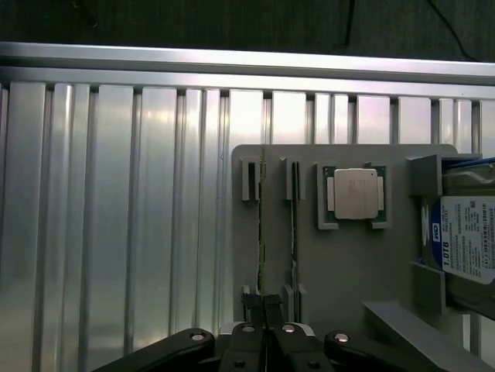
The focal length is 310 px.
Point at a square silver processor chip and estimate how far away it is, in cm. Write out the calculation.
Location: (356, 193)
Edges: (355, 169), (355, 218)
Span in the image = 218 - 169 = 49 px
Physical span ≈ 4.2 cm
Distance from the camera = focal length * physical span / span in the image = 310 * 4.2 / 49 = 26.6 cm
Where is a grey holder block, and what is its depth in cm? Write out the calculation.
Location: (428, 279)
Edges: (427, 266), (429, 311)
Span in the image = sqrt((429 - 427)^2 + (311 - 266)^2) = 45 px
Physical span ≈ 3.7 cm
Distance from the camera = focal length * physical span / span in the image = 310 * 3.7 / 45 = 25.5 cm
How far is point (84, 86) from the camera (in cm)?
27.6
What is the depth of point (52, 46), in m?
0.275
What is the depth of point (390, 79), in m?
0.292
